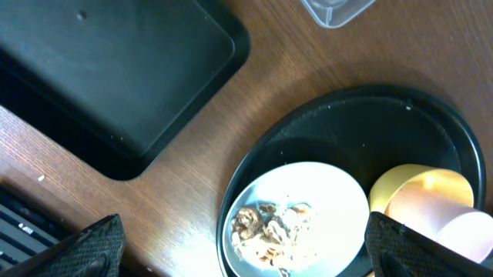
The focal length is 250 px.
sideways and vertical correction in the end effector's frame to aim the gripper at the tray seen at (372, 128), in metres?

right by 0.153 metres, then down by 0.049 metres

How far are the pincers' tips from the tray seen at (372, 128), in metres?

0.263 metres

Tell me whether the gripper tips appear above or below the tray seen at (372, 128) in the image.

below

